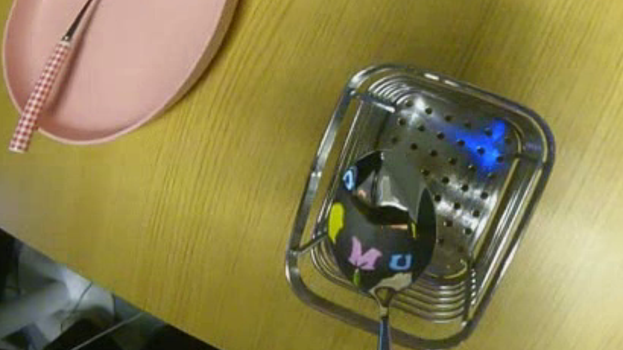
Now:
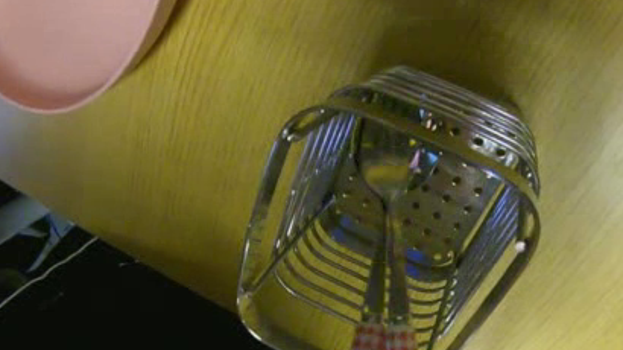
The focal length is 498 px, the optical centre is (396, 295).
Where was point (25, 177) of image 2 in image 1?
[38, 220]
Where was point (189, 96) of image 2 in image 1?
[221, 132]
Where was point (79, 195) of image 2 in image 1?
[97, 233]
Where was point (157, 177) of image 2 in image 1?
[179, 214]
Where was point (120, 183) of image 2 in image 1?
[140, 223]
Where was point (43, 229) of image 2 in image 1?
[21, 343]
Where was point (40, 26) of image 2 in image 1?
[83, 68]
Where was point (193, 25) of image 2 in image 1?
[229, 70]
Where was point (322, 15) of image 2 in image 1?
[345, 58]
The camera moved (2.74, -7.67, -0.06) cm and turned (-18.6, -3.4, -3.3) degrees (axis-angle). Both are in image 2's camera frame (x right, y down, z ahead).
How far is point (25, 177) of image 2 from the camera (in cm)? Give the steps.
In image 1: (38, 220)
Lens distortion: too large to triangulate
Estimated depth ≈ 29.7 cm
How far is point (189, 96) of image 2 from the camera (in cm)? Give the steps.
In image 1: (221, 132)
Lens distortion: too large to triangulate
Estimated depth ≈ 22.1 cm
